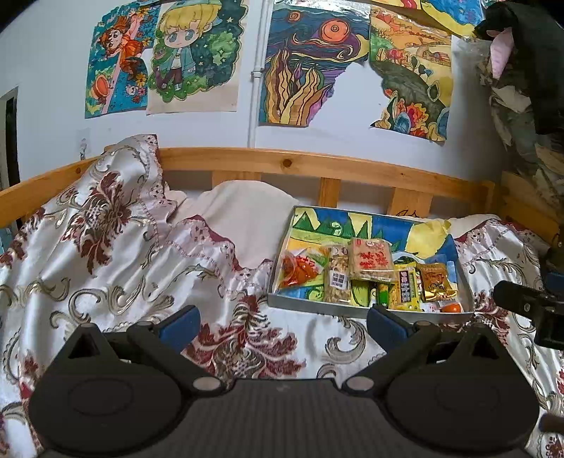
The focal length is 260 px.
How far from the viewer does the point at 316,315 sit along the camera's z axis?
14.96 inches

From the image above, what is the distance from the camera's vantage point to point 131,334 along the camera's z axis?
0.08 meters

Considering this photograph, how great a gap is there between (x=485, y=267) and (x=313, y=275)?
36.6 centimetres

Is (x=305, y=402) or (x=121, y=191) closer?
(x=305, y=402)

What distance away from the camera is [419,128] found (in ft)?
1.95

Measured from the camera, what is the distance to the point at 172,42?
491 mm

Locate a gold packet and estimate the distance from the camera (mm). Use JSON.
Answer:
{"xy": [435, 282], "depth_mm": 398}

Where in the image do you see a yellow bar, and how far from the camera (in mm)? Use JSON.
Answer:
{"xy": [407, 287], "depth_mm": 390}

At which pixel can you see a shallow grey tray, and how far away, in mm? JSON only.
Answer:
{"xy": [317, 305], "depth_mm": 377}

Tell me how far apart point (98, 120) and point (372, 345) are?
2.909 feet

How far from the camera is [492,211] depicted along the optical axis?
587 mm

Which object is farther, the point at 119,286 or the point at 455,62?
the point at 455,62

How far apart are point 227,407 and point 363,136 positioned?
68.1cm

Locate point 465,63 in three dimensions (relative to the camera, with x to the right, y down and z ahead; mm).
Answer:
(533, -535, 485)

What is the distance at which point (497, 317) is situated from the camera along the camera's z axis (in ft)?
1.07

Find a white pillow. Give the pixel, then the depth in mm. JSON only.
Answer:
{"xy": [243, 218], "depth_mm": 529}

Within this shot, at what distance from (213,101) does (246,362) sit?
0.59 m

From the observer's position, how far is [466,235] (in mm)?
510

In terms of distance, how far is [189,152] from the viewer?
573mm

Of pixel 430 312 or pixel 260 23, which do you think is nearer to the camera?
pixel 430 312

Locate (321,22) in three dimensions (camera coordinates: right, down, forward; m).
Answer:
(0.095, -0.564, 0.478)

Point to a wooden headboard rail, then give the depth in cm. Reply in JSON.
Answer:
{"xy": [282, 164], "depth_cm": 58.4}

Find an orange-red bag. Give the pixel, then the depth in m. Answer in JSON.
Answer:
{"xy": [298, 270], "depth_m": 0.418}
